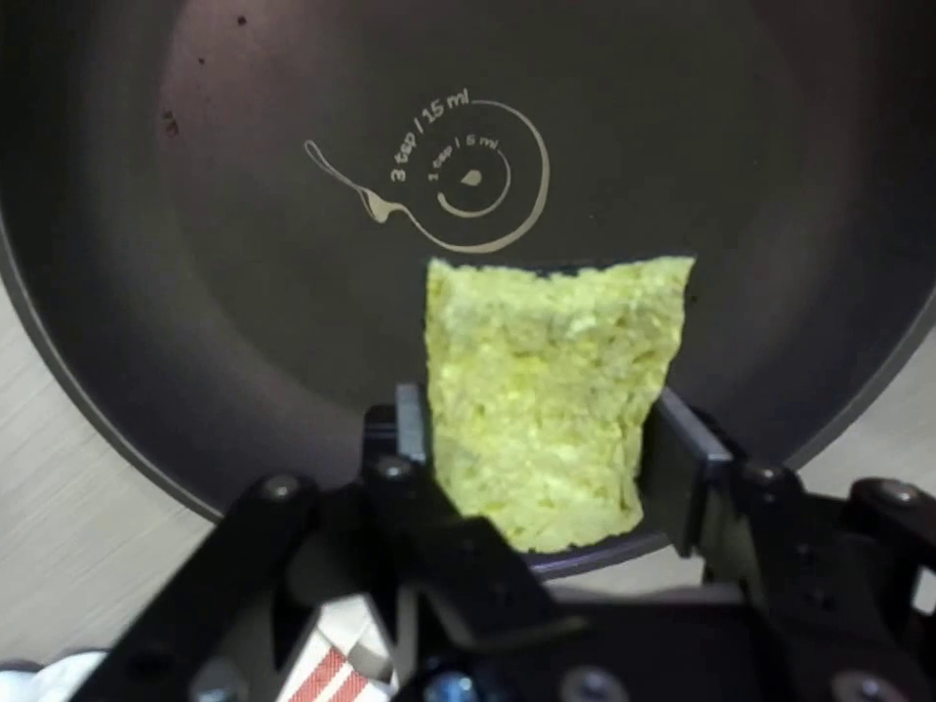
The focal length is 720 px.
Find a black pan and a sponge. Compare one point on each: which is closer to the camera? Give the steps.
Black pan: pixel (240, 151), depth ≈ 26.5 cm
Sponge: pixel (552, 347), depth ≈ 14.2 cm
Comparison: 14.2 < 26.5
Answer: sponge
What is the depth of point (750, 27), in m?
0.248
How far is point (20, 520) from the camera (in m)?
0.344
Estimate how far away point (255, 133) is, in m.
0.262
